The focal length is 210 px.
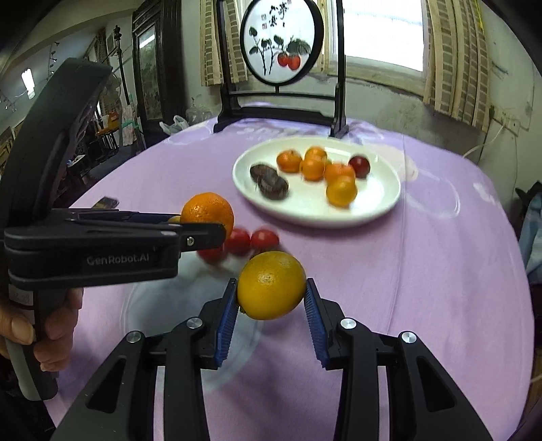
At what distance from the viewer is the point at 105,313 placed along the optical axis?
0.561 feet

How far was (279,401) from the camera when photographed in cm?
12.1

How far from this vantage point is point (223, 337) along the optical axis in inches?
2.95

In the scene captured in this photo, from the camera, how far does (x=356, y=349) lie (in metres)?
0.061

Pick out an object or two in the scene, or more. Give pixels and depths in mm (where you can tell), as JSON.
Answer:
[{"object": "yellow-orange citrus", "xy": [271, 285], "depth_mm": 102}, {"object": "orange", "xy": [207, 210], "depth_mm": 150}, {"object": "plate", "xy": [383, 190], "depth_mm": 281}, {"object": "round painting", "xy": [281, 44]}]

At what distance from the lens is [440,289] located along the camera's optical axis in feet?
0.546

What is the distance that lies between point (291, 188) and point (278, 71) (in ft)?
1.164

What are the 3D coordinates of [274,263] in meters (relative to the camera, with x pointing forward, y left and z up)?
(0.109, -0.001, -0.017)

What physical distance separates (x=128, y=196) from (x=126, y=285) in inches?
8.74

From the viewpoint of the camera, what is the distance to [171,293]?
19.5cm

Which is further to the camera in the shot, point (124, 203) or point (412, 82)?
point (412, 82)

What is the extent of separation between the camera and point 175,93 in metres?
1.244

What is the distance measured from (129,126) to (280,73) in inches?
67.28

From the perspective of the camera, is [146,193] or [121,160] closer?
[146,193]

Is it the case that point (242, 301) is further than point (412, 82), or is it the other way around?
point (412, 82)

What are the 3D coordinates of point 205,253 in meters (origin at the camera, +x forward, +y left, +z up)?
(0.209, 0.069, -0.023)

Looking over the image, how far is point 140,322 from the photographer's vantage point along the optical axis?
0.555 ft

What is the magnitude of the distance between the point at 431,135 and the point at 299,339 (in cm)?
111.9
